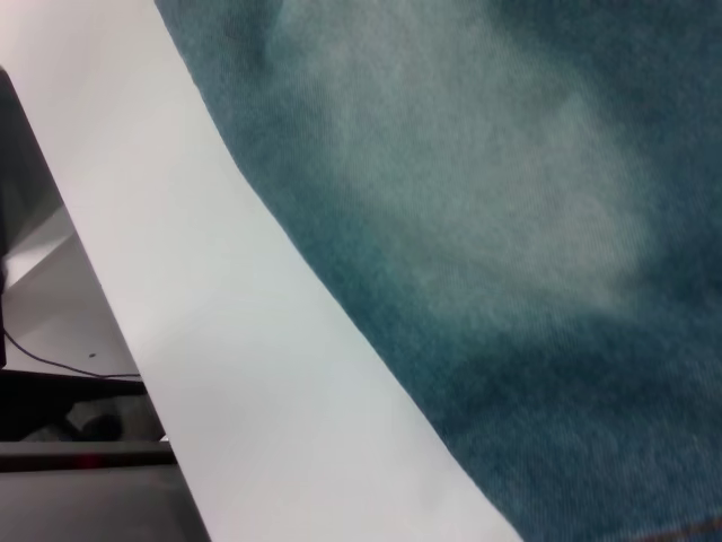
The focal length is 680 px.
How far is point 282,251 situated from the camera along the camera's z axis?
0.957 feet

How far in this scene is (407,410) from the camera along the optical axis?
0.252 m
